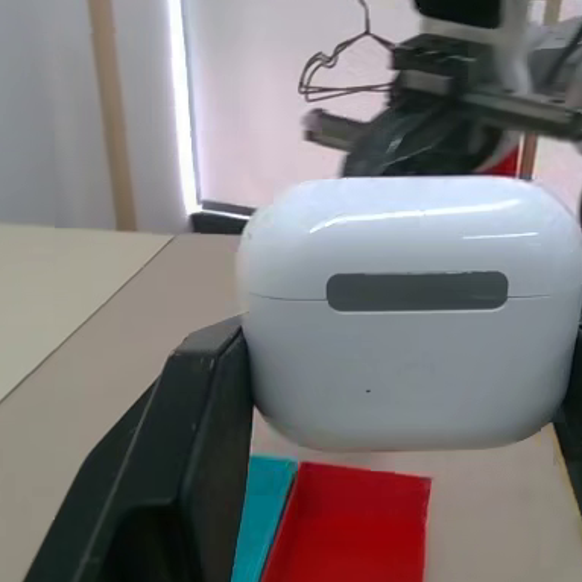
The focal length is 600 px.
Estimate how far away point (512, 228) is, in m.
0.081
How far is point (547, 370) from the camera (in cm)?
8.8
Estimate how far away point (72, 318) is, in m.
0.518
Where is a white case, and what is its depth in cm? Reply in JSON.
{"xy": [392, 338], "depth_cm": 8.5}
